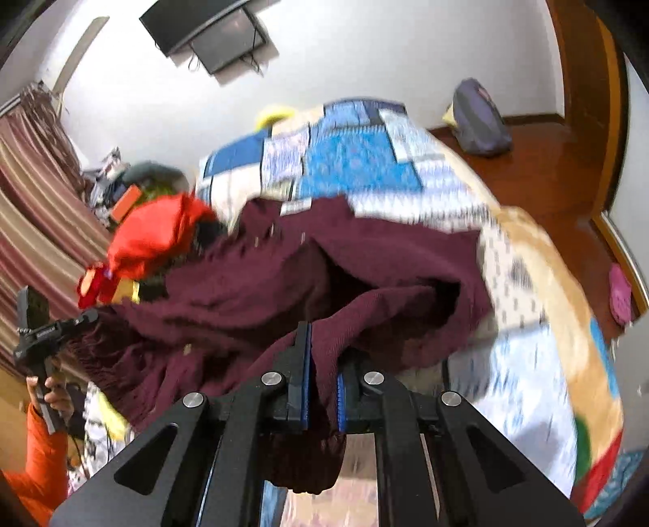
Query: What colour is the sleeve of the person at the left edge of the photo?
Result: The sleeve is orange.
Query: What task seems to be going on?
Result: A gripper seems to be handling a garment over a bed, perhaps to fold it or tidy up.
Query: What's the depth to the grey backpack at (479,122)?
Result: ~939mm
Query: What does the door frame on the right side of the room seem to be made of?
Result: It seems to be made of wood.
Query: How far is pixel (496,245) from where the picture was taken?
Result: ~251mm
